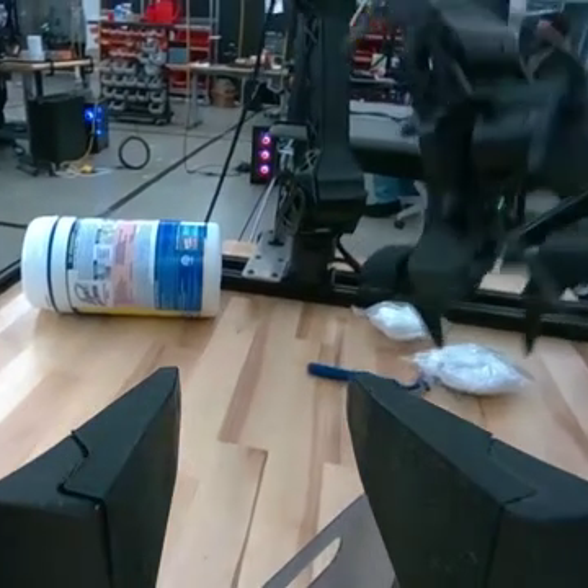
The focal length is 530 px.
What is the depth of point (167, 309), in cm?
57.7
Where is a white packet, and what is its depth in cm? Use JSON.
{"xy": [471, 368], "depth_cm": 50.2}
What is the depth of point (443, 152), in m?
0.416
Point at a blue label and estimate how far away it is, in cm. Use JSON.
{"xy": [182, 236], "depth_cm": 56.4}
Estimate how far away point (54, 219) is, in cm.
57.5
